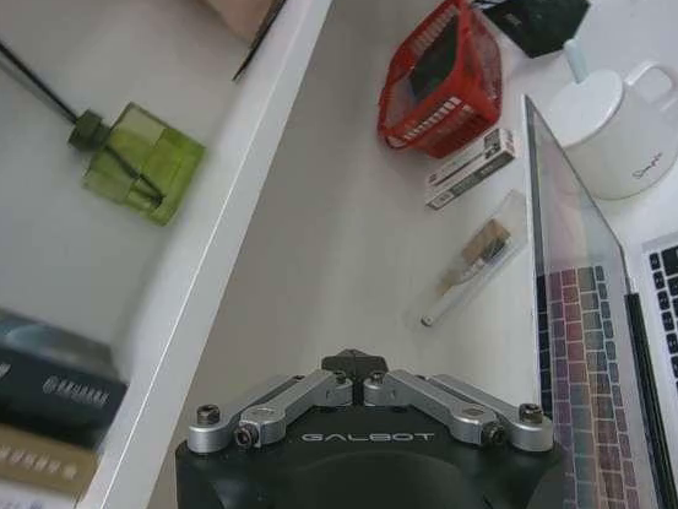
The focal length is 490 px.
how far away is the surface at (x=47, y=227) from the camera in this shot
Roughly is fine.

approximately 15 inches

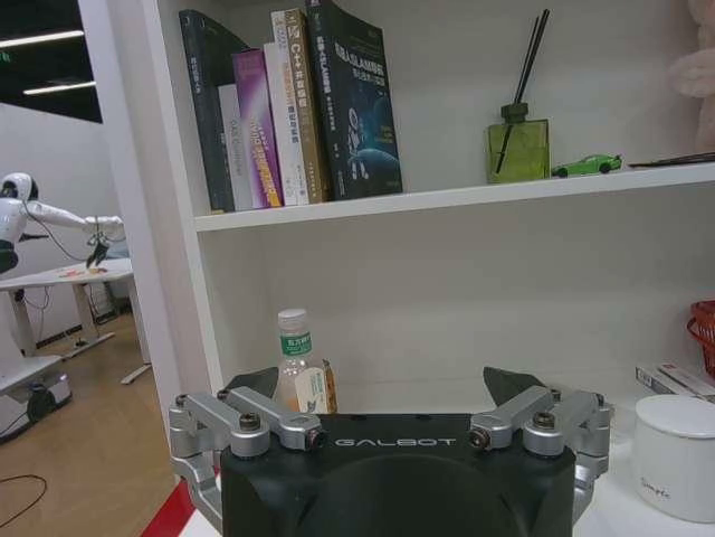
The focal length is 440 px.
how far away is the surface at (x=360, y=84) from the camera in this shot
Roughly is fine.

approximately 24 inches

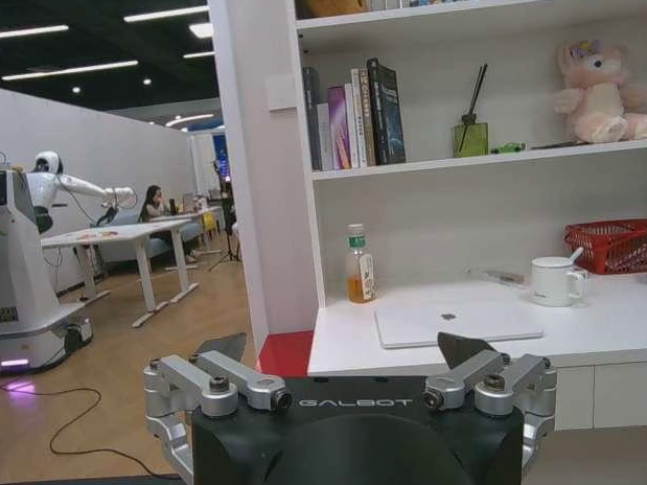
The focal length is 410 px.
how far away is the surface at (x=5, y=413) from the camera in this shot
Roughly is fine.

approximately 85 inches

